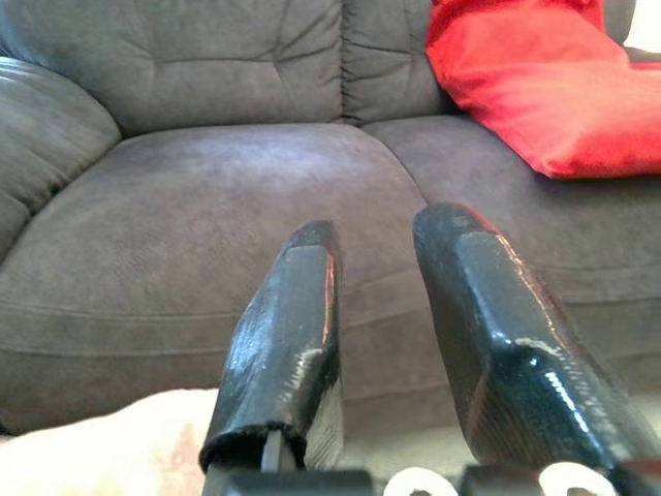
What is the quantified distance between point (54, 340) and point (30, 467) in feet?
0.35

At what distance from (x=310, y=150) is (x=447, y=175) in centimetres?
19.9

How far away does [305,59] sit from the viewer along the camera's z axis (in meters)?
0.83

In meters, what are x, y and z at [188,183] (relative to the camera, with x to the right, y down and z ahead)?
(-0.172, -0.067, 0.508)

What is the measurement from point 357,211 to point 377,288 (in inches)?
3.81

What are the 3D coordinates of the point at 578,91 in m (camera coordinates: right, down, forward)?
(0.330, -0.193, 0.549)

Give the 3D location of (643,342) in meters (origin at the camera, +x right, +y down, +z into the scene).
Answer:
(0.414, 0.138, 0.544)

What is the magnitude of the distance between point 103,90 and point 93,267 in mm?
474

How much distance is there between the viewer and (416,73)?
85.6cm

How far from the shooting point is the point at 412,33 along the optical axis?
2.783 feet

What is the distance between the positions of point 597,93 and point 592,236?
0.19 meters

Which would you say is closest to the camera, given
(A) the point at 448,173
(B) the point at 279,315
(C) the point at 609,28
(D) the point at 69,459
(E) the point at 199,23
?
(B) the point at 279,315

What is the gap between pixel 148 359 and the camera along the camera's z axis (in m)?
0.41

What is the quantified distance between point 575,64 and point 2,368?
833mm

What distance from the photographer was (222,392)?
6.2 centimetres

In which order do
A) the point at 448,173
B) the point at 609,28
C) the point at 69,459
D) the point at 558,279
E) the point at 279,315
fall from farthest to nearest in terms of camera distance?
the point at 609,28, the point at 448,173, the point at 558,279, the point at 69,459, the point at 279,315

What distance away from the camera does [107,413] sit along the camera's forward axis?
1.409 ft

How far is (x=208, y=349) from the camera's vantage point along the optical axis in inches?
16.48

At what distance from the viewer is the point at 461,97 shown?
2.515ft

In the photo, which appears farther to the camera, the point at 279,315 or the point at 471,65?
the point at 471,65

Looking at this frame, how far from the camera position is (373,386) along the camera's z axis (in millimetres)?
495

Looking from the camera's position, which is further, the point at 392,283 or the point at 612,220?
the point at 612,220
